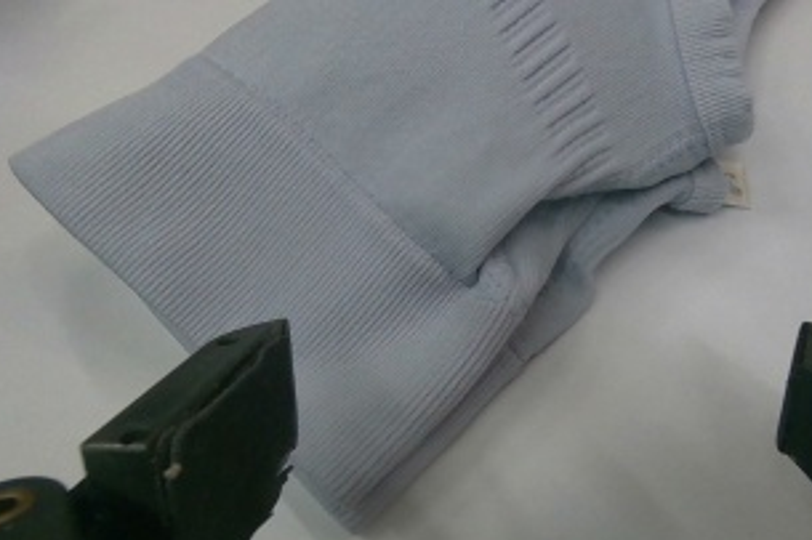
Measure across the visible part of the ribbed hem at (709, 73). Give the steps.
Real size ≈ 1.4 cm
Opposite edges: (689, 79), (740, 66)
Size in the image = √((740 − 689)² + (79 − 66)²) = 53 px
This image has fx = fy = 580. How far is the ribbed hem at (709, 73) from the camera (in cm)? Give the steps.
Distance from the camera = focal length × real size / size in the image = 580 × 1.4 / 53 = 15.3 cm
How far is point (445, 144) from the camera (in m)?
0.145
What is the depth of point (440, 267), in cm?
14.6
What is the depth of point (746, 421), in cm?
13.4
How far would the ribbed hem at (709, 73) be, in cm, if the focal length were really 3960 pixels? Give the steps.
Distance from the camera = focal length × real size / size in the image = 3960 × 1.4 / 53 = 104.6 cm
